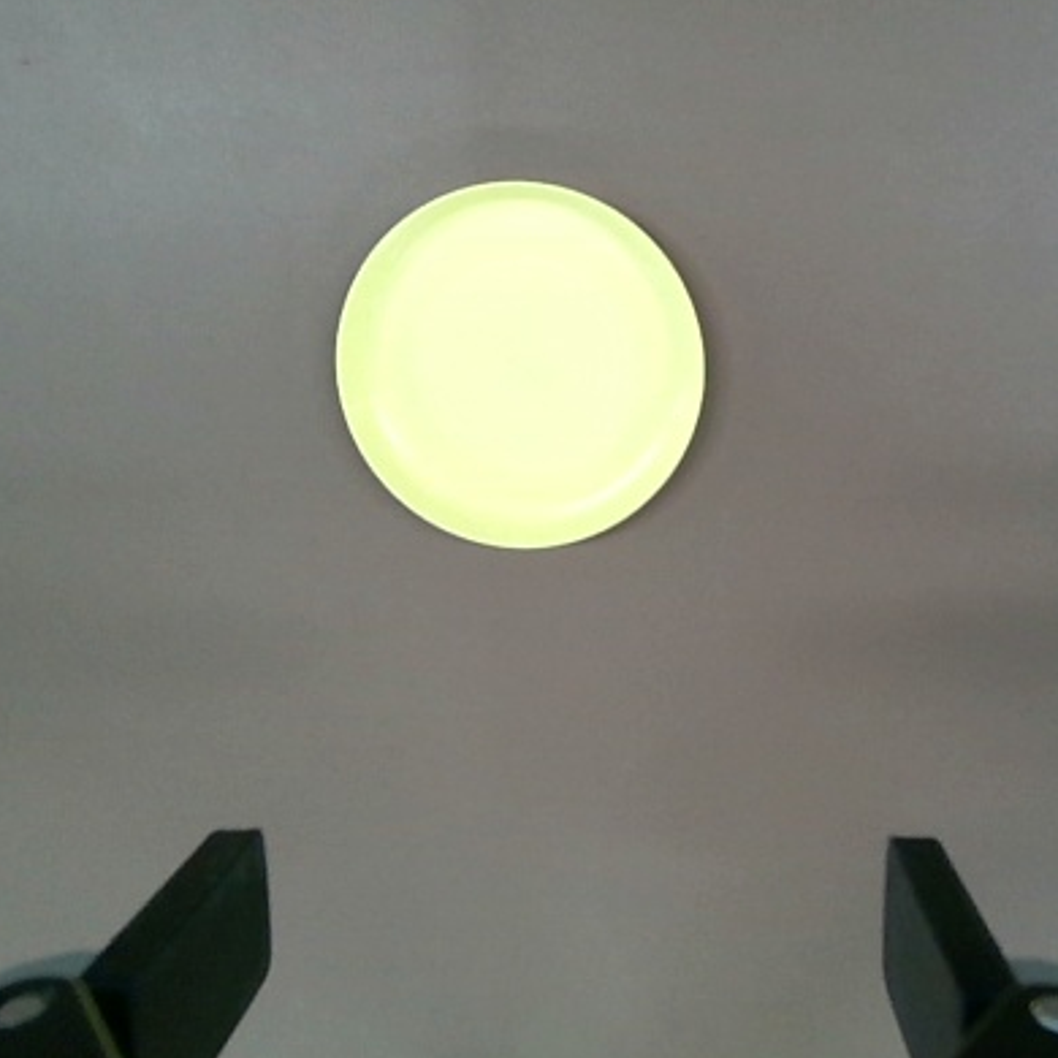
(1) Along the viewing direction, how far away is the yellow plate at pixel [522, 354]? Use m.
Solution: Around 0.537 m.
(2) Is the breadth of the yellow plate at pixel [522, 354] smaller than 0.3 m?
Solution: Yes
